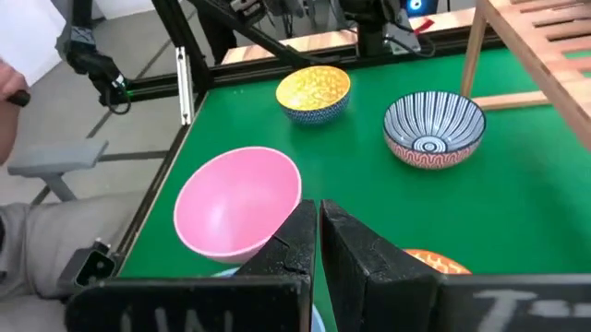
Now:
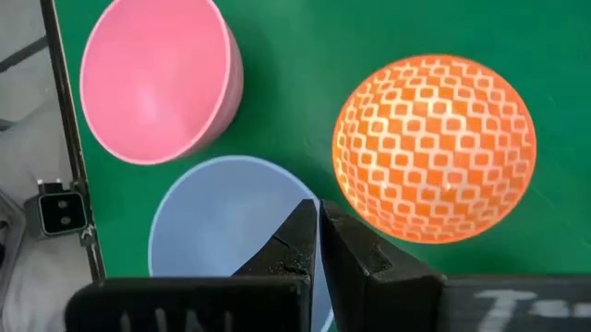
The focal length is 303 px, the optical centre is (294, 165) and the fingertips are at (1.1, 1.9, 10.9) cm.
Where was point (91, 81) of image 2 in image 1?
[189, 192]
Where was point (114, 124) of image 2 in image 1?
[189, 221]
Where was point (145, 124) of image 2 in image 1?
[208, 231]
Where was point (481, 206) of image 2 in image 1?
out of view
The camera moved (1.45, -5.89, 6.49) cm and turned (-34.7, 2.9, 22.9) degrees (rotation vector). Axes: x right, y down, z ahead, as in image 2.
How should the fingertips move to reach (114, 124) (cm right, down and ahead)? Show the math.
Same point in image 1: (189, 221)
Lens distortion: small
Corrected for the turn = (189, 221) rotated by (34.7, -2.9, -22.9) degrees = (161, 78)
Disparity in x = 161 - 114 = 47 px
Pixels from centre = 161 - 294 = -133 px
Depth = (focal length × move right - pixels from centre × move ahead) / disparity = (303 × 1.45 - (-133) × 6.49) / 47 = (439.35 - (-863.17)) / 47 = 1302.52 / 47 = 27.7 cm
Right of the camera ≈ -16.7 cm
Down from the camera ≈ -3.9 cm
From the fingertips = (right, down, depth) - fingertips = (-16.7, -3.9, 27.7) - (1.1, 1.9, 10.9) = (-17.8, -5.8, 16.8) cm
Would the fingertips close on that exact spot? no
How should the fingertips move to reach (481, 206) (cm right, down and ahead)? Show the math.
Same point in image 1: out of view, so can't triangulate
Depth by eye ≈ 16.9 cm
Right of the camera ≈ 10.6 cm
Down from the camera ≈ 2.3 cm
From the fingertips = (right, down, depth) - fingertips = (10.6, 2.3, 16.9) - (1.1, 1.9, 10.9) = (9.5, 0.4, 6.0) cm
Would the fingertips close on that exact spot? no
